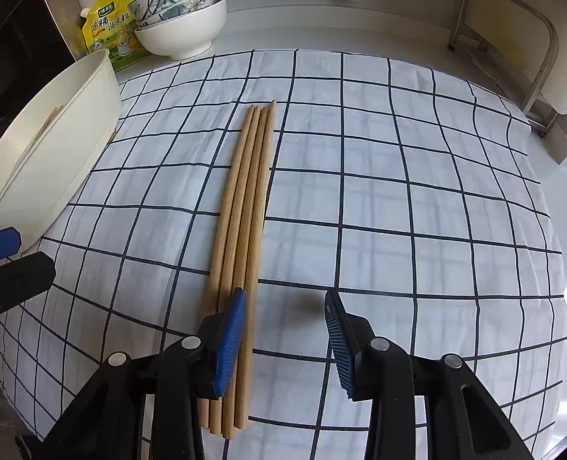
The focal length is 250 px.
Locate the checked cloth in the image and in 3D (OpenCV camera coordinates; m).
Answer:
[405, 190], at (0.083, -0.028, 0.154)

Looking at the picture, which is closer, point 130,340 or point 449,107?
point 130,340

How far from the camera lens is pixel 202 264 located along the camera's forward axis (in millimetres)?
143

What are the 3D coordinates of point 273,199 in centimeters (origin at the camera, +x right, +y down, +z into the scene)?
(-0.6, -1.9, 15.8)

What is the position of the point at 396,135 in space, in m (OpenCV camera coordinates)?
(0.091, -0.078, 0.178)

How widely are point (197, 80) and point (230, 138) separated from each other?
0.358ft

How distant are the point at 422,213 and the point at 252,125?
5.60 inches

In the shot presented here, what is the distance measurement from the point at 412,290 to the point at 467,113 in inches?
7.77

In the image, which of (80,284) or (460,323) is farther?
(80,284)

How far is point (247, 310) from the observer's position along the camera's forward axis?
12.8cm

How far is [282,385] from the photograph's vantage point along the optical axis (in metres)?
0.11

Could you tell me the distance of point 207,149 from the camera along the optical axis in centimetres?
18.2

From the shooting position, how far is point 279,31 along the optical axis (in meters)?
0.30

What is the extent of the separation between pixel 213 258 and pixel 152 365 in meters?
0.08

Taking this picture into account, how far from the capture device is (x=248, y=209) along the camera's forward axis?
0.15 metres

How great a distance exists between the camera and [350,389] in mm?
66

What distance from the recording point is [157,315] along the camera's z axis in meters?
0.13
